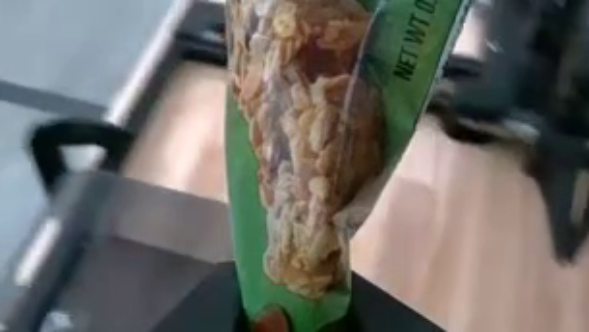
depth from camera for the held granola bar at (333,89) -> 8.0 centimetres.
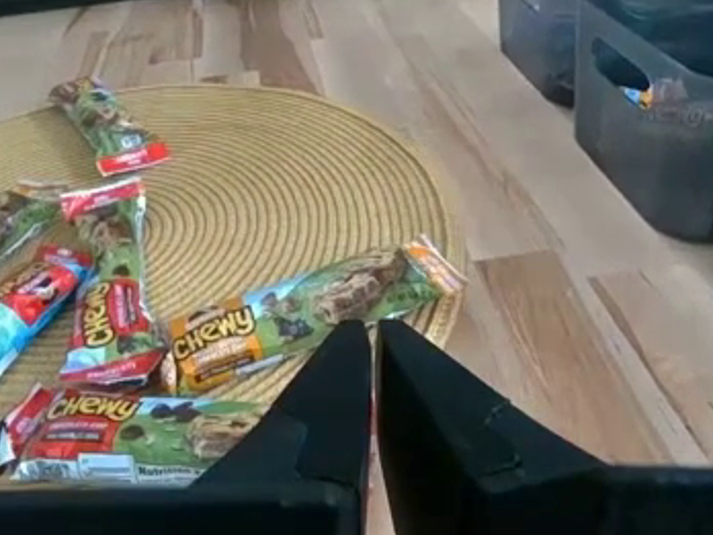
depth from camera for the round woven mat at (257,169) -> 37.4 centimetres.
